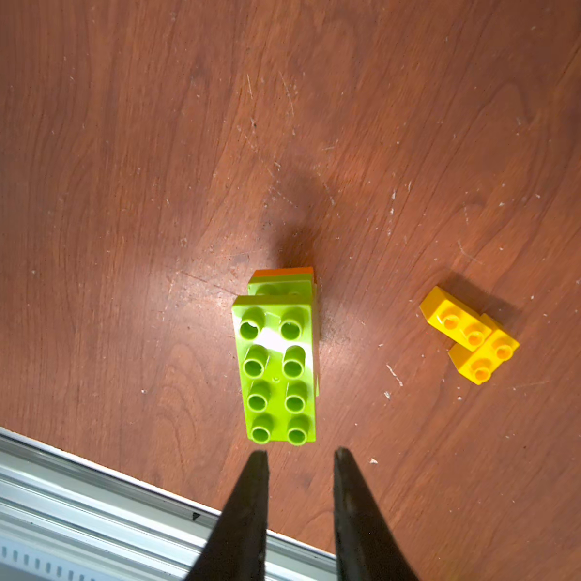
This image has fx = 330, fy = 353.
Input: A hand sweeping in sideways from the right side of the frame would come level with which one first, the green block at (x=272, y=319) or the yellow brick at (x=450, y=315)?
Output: The yellow brick
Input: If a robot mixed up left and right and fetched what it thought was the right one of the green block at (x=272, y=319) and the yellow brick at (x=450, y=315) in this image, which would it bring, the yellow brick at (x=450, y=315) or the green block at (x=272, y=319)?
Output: The green block
